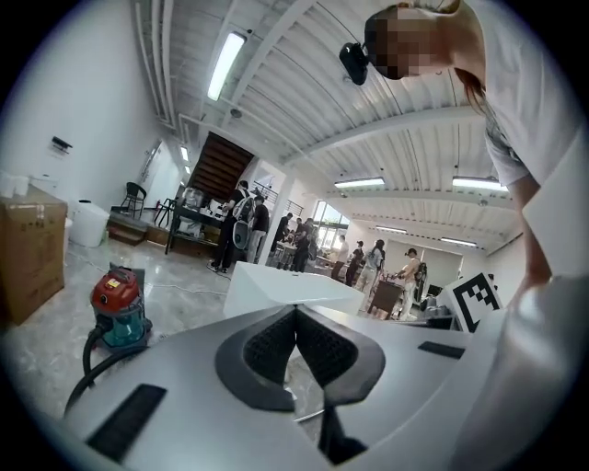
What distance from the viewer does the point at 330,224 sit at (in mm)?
4940

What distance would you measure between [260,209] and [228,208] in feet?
3.251

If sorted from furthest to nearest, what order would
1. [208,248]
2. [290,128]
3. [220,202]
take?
[220,202] → [208,248] → [290,128]

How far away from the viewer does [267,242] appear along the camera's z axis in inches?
140.73

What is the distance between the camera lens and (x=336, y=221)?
195.87 inches

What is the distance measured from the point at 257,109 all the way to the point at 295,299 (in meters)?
2.954

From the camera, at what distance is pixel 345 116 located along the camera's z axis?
5.381 ft

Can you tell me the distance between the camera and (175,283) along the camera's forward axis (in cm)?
131.7

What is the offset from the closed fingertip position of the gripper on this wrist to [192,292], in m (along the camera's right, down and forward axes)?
(-1.173, 0.589, 1.234)

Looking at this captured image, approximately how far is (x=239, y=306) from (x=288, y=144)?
3227 mm

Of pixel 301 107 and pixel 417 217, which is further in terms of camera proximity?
pixel 417 217

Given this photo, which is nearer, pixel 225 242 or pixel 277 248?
pixel 225 242

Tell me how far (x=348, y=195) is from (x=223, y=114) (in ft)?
11.851

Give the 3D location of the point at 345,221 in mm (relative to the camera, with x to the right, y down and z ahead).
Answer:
(1936, -575, 5029)

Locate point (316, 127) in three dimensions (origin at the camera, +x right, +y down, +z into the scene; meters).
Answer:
(0.390, -1.917, 2.065)

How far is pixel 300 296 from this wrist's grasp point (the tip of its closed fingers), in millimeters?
945

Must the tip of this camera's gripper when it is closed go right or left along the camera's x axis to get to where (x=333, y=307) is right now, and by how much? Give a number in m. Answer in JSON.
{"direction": "right", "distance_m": 0.341}

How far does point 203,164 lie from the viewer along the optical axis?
11.025 ft

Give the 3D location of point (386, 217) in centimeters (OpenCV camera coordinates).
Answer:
(340.7, -70.4, 459.4)

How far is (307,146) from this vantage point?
265.9 cm

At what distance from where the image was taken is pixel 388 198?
301.7 cm

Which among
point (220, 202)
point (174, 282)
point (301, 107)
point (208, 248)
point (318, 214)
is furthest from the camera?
point (318, 214)

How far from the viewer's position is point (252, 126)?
244.8cm

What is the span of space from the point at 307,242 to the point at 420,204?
10.394 feet

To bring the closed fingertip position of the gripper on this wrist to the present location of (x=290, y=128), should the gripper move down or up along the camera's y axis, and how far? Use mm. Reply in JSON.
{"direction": "up", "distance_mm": 2107}

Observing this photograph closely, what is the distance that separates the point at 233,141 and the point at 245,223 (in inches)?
84.09

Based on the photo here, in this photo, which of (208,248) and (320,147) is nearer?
(320,147)
